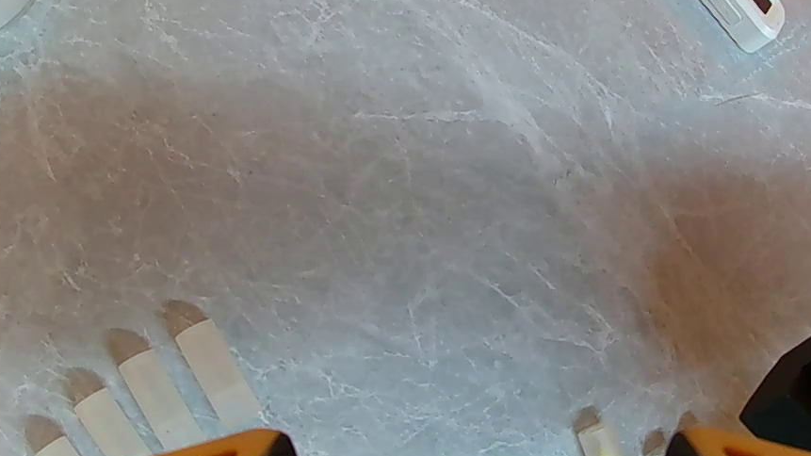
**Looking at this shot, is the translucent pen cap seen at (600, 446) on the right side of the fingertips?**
Yes

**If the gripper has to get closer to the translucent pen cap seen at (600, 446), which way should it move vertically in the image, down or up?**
down

